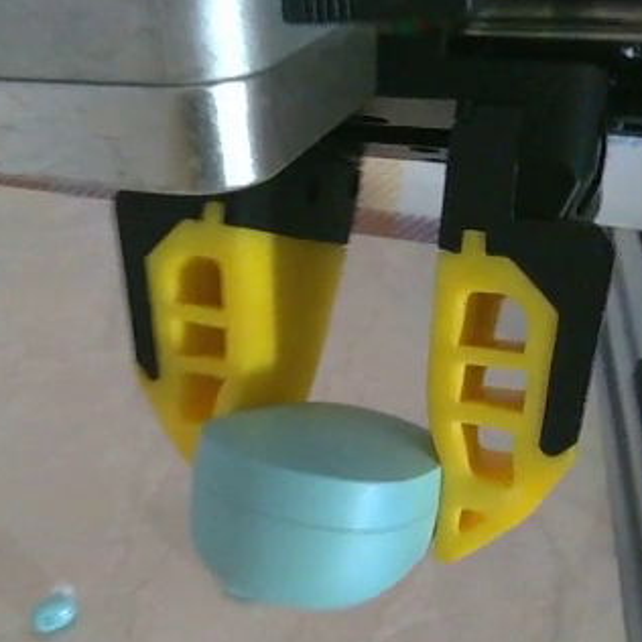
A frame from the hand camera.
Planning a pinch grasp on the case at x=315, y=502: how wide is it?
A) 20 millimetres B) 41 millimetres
B
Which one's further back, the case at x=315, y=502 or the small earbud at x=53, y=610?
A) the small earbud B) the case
A
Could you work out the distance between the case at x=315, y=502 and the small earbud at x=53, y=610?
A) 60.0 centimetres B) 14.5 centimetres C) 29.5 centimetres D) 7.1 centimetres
C
